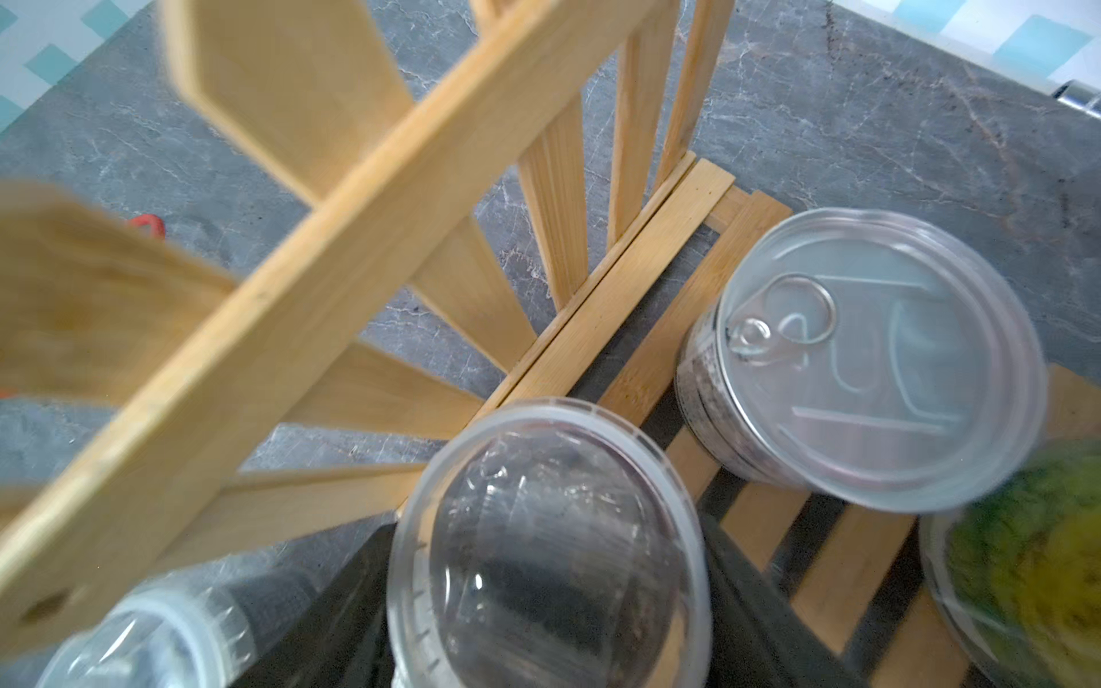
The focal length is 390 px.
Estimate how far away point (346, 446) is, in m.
0.197
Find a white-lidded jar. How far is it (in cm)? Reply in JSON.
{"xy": [862, 374], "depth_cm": 10.3}
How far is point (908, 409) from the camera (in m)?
0.099
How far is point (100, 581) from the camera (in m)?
0.061
